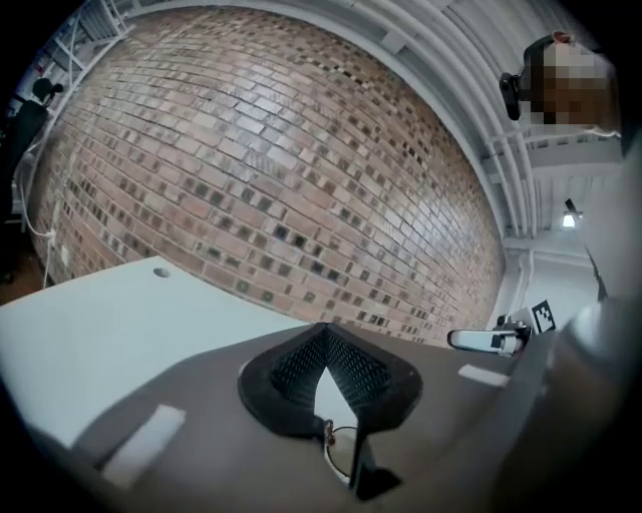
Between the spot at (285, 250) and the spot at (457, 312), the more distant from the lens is the spot at (457, 312).
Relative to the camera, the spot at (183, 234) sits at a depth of 42.2 centimeters.
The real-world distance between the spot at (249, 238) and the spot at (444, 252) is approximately 114.1 centimeters.
